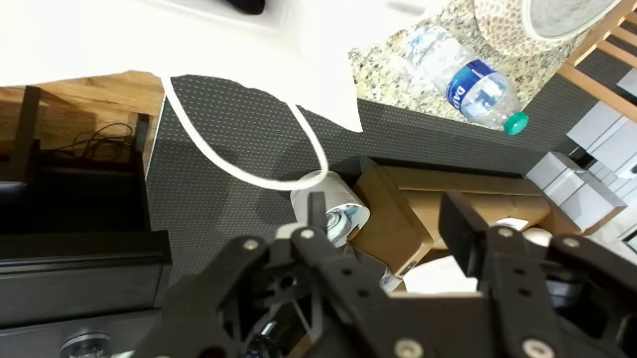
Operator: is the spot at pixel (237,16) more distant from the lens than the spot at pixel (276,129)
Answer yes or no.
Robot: no
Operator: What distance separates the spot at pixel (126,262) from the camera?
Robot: 1.01 metres
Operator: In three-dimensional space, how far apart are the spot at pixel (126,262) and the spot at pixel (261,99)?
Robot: 0.91 metres
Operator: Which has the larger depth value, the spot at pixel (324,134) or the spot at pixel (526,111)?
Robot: the spot at pixel (526,111)
